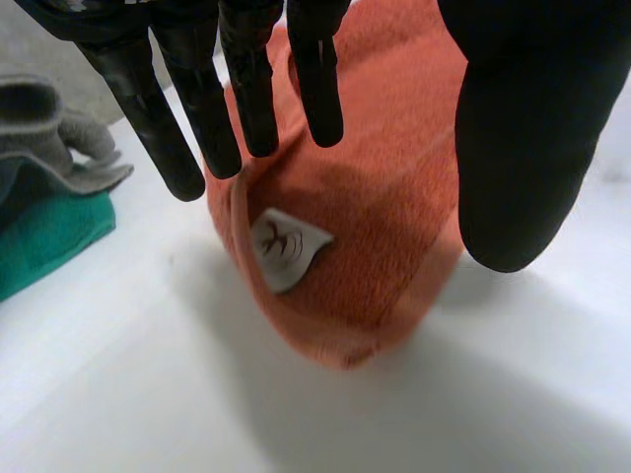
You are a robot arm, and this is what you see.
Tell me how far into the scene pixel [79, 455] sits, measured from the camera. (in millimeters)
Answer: Relative to the camera, pixel [79, 455] sits at a depth of 134 mm.
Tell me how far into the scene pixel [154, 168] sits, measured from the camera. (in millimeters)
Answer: Relative to the camera, pixel [154, 168] sits at a depth of 330 mm.
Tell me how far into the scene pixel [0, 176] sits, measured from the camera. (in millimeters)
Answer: Relative to the camera, pixel [0, 176] sits at a depth of 247 mm.
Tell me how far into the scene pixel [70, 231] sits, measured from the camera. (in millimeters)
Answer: Relative to the camera, pixel [70, 231] sits at a depth of 274 mm.
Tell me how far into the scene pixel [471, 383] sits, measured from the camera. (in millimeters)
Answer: Relative to the camera, pixel [471, 383] sits at a depth of 111 mm.
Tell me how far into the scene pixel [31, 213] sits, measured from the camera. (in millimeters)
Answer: Relative to the camera, pixel [31, 213] sits at a depth of 280 mm.
